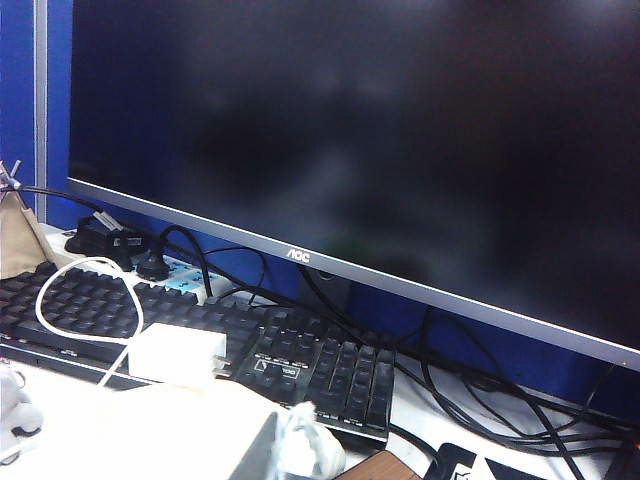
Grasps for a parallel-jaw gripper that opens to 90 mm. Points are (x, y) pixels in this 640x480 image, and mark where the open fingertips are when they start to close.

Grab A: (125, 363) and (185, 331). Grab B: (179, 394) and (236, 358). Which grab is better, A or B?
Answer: B

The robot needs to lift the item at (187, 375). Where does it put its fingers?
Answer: [[168, 399], [233, 348]]

